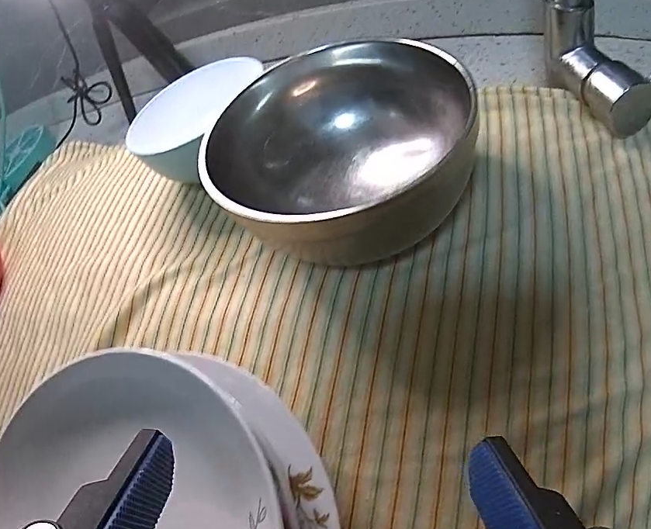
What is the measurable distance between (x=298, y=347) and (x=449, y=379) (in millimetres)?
80

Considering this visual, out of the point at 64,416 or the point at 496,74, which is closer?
the point at 64,416

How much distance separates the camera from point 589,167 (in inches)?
9.93

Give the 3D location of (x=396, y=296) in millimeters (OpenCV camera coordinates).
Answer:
(37, 16, 245)

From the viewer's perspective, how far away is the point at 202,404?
0.202 m

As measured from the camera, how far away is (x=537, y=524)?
0.236 feet

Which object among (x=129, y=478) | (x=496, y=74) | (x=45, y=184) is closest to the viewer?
(x=129, y=478)

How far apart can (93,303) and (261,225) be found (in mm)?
181

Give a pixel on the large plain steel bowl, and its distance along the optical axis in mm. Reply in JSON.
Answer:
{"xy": [337, 150], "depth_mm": 275}

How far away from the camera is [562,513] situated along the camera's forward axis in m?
0.074

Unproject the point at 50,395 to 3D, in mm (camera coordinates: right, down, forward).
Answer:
(-144, 66, 214)

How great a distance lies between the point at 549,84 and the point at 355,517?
303mm

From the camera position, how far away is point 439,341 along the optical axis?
0.226m

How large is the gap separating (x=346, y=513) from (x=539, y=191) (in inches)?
7.89

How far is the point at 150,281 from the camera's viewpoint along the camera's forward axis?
0.997 ft

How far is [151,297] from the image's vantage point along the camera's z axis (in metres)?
0.299

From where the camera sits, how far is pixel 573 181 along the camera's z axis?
0.815 ft

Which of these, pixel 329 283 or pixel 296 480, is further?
pixel 329 283
